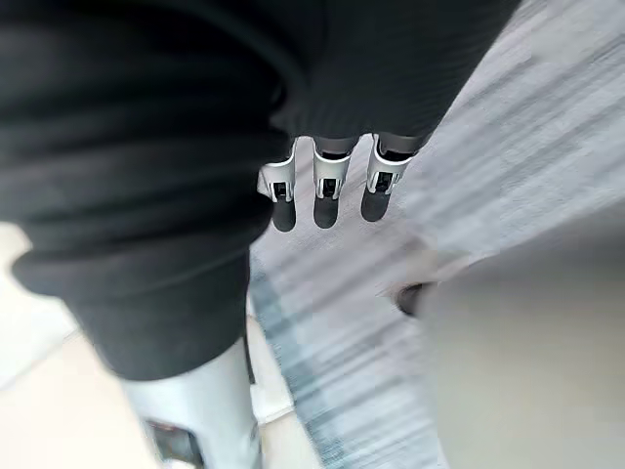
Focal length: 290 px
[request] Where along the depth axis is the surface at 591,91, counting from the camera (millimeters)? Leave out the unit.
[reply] 506
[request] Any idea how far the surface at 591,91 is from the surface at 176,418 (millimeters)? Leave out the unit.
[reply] 756
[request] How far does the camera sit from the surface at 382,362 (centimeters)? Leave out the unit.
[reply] 58
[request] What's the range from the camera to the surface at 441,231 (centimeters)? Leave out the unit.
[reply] 57
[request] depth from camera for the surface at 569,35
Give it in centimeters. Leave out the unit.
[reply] 53
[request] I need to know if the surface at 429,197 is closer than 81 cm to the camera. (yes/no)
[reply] Yes.
